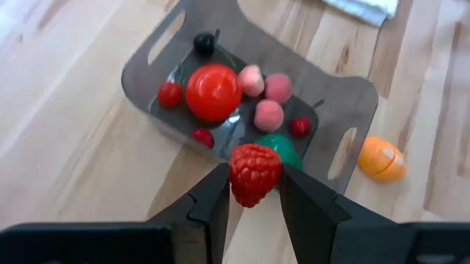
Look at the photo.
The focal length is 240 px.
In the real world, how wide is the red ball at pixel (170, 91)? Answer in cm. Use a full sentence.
In reality, the red ball at pixel (170, 91) is 2.4 cm wide.

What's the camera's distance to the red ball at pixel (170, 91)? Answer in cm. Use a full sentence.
From the lens, the red ball at pixel (170, 91) is about 23.6 cm away.

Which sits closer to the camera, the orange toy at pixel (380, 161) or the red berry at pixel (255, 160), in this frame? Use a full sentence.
Between the orange toy at pixel (380, 161) and the red berry at pixel (255, 160), the one more in the foreground is the red berry.

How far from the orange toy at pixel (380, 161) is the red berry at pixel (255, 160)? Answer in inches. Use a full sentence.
The orange toy at pixel (380, 161) lies at a distance from the red berry at pixel (255, 160) of about 9.3 in.

